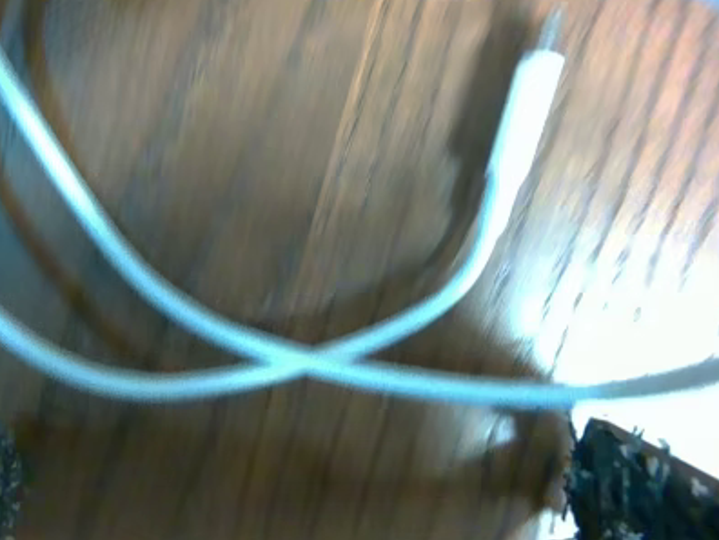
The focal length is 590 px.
Measure the straight-line distance from the surface at (111, 46) to the surface at (645, 228). [mm] 91 millimetres
distance camera the surface at (716, 197)
[mm] 105 millimetres
What's the depth to the surface at (645, 228), in mm? 104 millimetres
What's the depth to the surface at (39, 157), in mm? 87 millimetres
